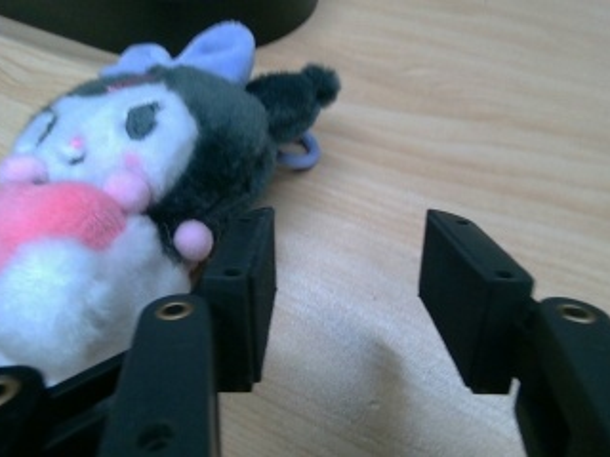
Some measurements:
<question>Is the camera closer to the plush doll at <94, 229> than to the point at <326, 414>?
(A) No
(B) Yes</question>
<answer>(B)</answer>
